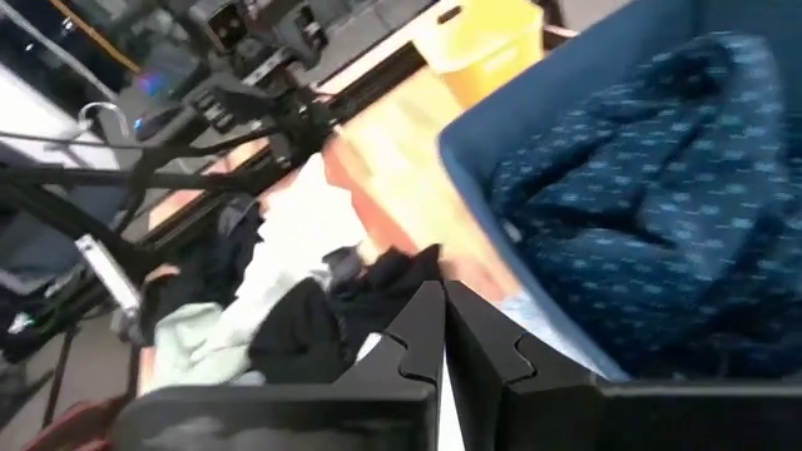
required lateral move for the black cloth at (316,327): Left
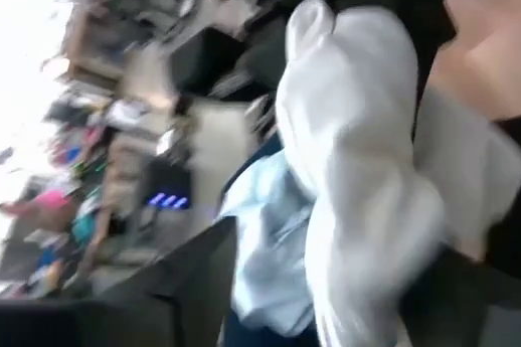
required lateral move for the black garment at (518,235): Right
